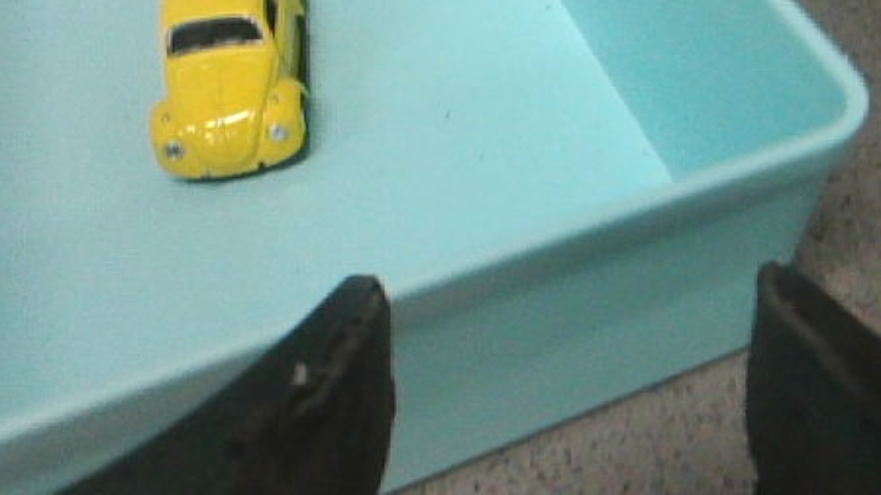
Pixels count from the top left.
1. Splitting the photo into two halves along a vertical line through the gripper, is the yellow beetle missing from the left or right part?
right
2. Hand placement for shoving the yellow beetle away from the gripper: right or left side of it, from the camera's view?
right
